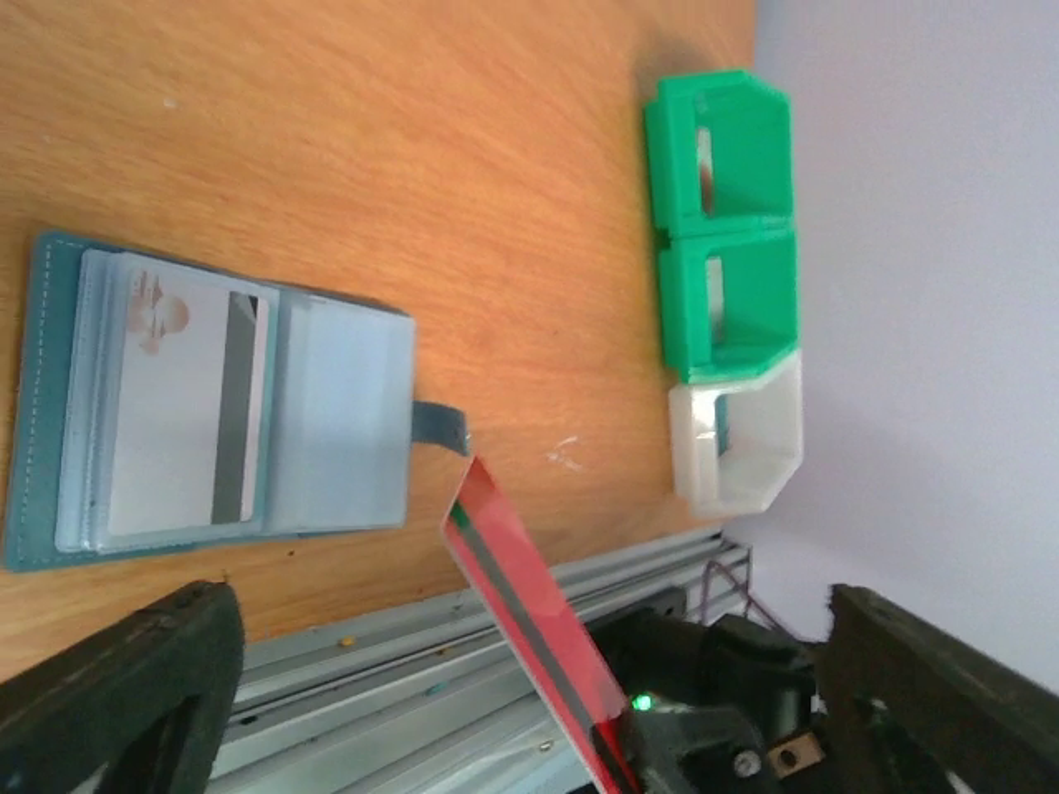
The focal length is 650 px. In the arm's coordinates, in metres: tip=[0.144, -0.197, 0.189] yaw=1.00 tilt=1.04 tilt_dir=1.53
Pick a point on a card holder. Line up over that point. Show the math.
Card holder: pixel (340, 414)
Going straight down, the gripper lands at: (55, 499)
Gap right in the image ≈ 0.102 m
Gap up in the image ≈ 0.025 m
Image right, in the arm's axes = (cos(yaw), sin(yaw)) = (cos(1.00), sin(1.00)) = (0.540, 0.841)
Image up, in the arm's axes = (-sin(yaw), cos(yaw)) = (-0.841, 0.540)
Move = gap right × image right + gap up × image up = 0.102 × (0.540, 0.841) + 0.025 × (-0.841, 0.540) = (0.034, 0.099) m
Target = tip + move = (0.144, -0.197) + (0.034, 0.099) = (0.178, -0.098) m
Distance to move = √(0.034² + 0.099²) = 0.105 m
Lined up already (within 0.02 m)? 0.105 ≥ 0.02, so no
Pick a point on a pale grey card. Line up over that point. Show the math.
Pale grey card: pixel (166, 407)
Going straight down, the gripper lands at: (55, 499)
Gap right in the image ≈ 0.029 m
Gap up in the image ≈ 0.028 m
Image right, in the arm's axes = (cos(yaw), sin(yaw)) = (cos(1.00), sin(1.00)) = (0.540, 0.841)
Image up, in the arm's axes = (-sin(yaw), cos(yaw)) = (-0.841, 0.540)
Move = gap right × image right + gap up × image up = 0.029 × (0.540, 0.841) + 0.028 × (-0.841, 0.540) = (-0.008, 0.040) m
Target = tip + move = (0.144, -0.197) + (-0.008, 0.040) = (0.136, -0.157) m
Distance to move = √((-0.008)² + 0.040²) = 0.041 m
Lined up already (within 0.02 m)? 0.041 ≥ 0.02, so no
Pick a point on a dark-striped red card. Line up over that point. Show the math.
Dark-striped red card: pixel (533, 621)
Going straight down, the gripper lands at: (55, 499)
Gap right in the image ≈ 0.037 m
Gap up in the image ≈ -0.015 m
Image right, in the arm's axes = (cos(yaw), sin(yaw)) = (cos(1.00), sin(1.00)) = (0.540, 0.841)
Image up, in the arm's axes = (-sin(yaw), cos(yaw)) = (-0.841, 0.540)
Move = gap right × image right + gap up × image up = 0.037 × (0.540, 0.841) + (-0.015) × (-0.841, 0.540) = (0.033, 0.023) m
Target = tip + move = (0.144, -0.197) + (0.033, 0.023) = (0.177, -0.174) m
Distance to move = √(0.033² + 0.023²) = 0.040 m
Lined up already (within 0.02 m)? 0.040 ≥ 0.02, so no
